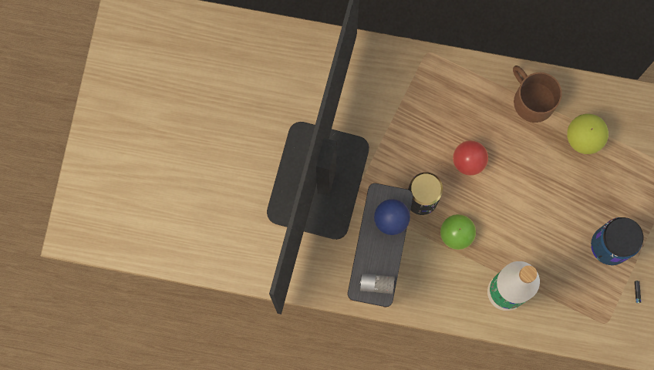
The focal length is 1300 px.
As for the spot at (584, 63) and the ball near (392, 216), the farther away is the spot at (584, 63).
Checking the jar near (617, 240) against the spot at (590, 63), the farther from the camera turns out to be the spot at (590, 63).
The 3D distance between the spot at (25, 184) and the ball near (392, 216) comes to 5 feet.
